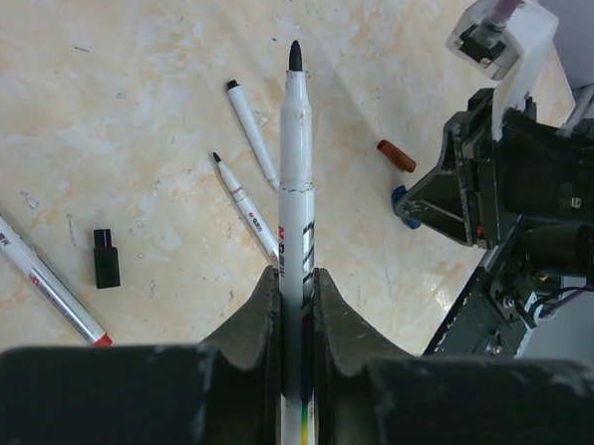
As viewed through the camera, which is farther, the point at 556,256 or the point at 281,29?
the point at 556,256

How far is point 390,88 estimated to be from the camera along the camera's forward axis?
14.04 inches

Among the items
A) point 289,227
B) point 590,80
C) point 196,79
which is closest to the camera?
point 289,227

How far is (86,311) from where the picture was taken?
21.4 cm

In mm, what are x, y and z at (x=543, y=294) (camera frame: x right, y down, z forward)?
(308, 89, 479)

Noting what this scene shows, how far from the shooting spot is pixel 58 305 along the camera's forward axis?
20.6 cm

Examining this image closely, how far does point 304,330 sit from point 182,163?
175 millimetres

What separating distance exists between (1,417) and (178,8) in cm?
27.7

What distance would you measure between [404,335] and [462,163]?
0.18 m

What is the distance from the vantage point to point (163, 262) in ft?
0.80

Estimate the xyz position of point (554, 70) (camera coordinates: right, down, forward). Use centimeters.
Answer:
(35.4, -21.0, 53.2)

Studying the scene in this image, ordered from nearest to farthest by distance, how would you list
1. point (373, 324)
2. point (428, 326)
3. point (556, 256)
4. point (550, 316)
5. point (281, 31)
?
1. point (281, 31)
2. point (373, 324)
3. point (428, 326)
4. point (556, 256)
5. point (550, 316)

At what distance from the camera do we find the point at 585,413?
0.03 metres

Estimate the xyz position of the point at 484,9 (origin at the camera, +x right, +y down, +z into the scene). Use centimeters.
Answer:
(10.2, -11.6, 21.1)

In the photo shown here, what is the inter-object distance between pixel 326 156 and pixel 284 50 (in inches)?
3.42

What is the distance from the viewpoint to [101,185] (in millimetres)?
227

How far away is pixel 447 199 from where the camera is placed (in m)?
0.30

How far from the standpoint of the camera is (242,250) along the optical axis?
0.27m

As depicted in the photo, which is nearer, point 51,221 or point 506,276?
point 51,221

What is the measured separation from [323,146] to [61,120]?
0.595 ft

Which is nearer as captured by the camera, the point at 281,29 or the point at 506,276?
the point at 281,29

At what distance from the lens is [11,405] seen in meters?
0.03

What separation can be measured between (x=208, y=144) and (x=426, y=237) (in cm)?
22.9
